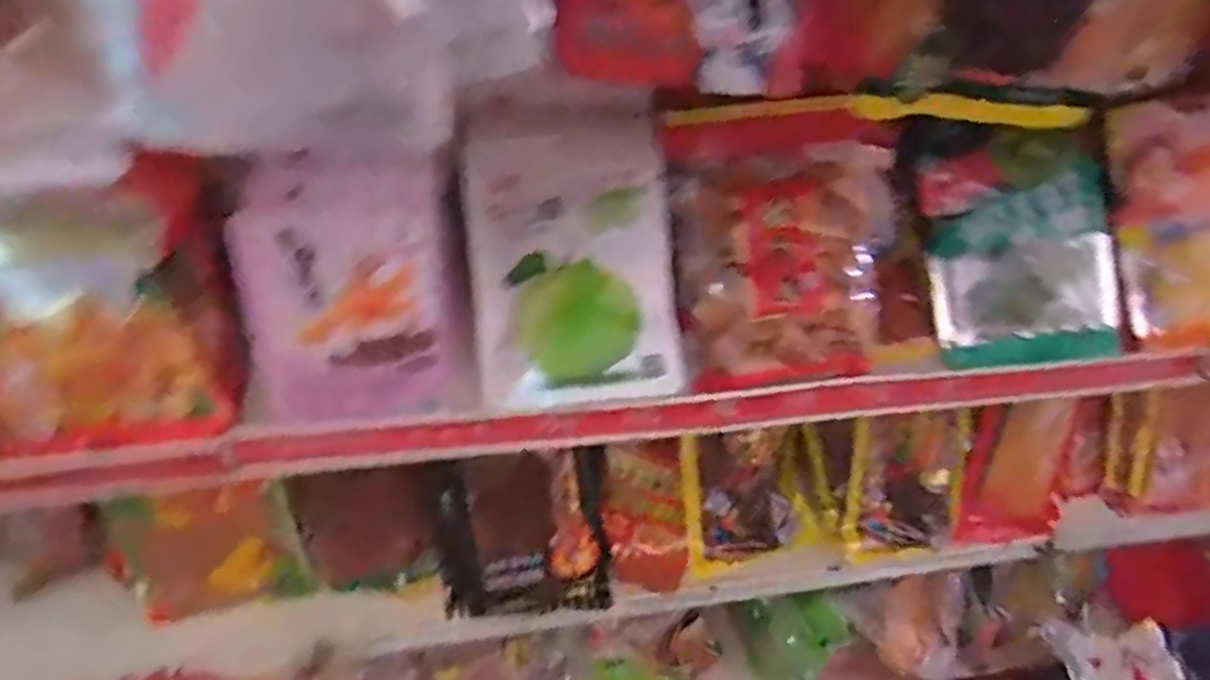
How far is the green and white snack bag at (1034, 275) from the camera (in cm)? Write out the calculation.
Endpoints: (1078, 156), (1077, 360)
Actual span ≈ 19.1 cm
Span in pixels = √((1078 - 1077)² + (360 - 156)²) = 204 px
Focal length ≈ 760 px
Distance from the camera = focal length × actual span / span in pixels = 760 × 19.1 / 204 = 71.2 cm
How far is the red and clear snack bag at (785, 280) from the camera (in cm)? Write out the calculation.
Endpoints: (675, 280), (918, 250)
Actual span ≈ 21.7 cm
Span in pixels = √((918 - 675)² + (280 - 250)²) = 245 px
Distance from the camera = focal length × actual span / span in pixels = 760 × 21.7 / 245 = 67.3 cm
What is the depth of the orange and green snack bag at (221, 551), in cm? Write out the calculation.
Endpoints: (109, 567), (295, 529)
Actual span ≈ 20.6 cm
Span in pixels = √((295 - 109)² + (567 - 529)²) = 190 px
Distance from the camera = focal length × actual span / span in pixels = 760 × 20.6 / 190 = 82.4 cm
